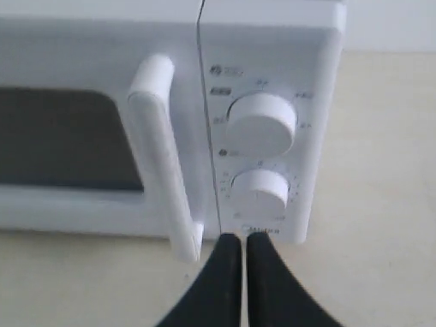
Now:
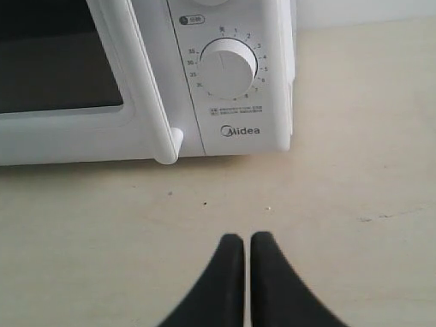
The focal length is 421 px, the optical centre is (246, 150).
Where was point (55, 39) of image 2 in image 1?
[81, 144]
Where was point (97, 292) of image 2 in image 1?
out of view
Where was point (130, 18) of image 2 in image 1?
[175, 167]
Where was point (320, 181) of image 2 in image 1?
[331, 277]
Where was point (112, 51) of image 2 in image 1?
[143, 166]
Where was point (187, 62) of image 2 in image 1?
[219, 181]
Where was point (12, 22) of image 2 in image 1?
[35, 127]
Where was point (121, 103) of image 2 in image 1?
[142, 192]
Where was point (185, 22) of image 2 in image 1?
[224, 154]
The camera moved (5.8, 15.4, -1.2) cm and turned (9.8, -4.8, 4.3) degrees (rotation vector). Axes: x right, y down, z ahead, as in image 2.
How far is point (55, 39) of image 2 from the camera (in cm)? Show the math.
Same point in image 1: (81, 144)
Lens distortion: small
Corrected for the turn = (81, 144) rotated by (-9.8, 4.8, -4.3) degrees = (121, 227)
Disparity in y = 227 − 39 = 188 px
Pixels from centre = 227 − 150 = 77 px
Depth = (focal length × move down − pixels from centre × move ahead) / disparity = (421 × 15.4 − 77 × (-1.2)) / 188 = (6483.4 − (-92.4)) / 188 = 6575.8 / 188 = 35.0 cm
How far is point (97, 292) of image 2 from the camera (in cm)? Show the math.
Same point in image 1: out of view, so can't triangulate
Depth by eye ≈ 32.4 cm
